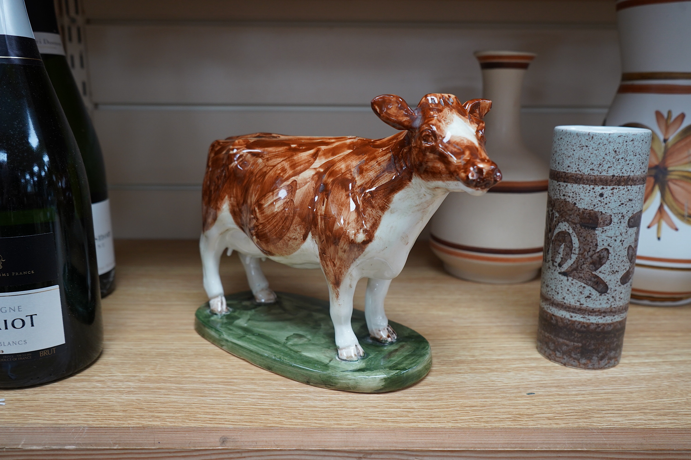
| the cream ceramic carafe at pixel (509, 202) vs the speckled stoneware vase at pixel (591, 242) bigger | The cream ceramic carafe |
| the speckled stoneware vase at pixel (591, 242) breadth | 0.052 m |
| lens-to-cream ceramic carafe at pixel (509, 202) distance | 0.552 m |
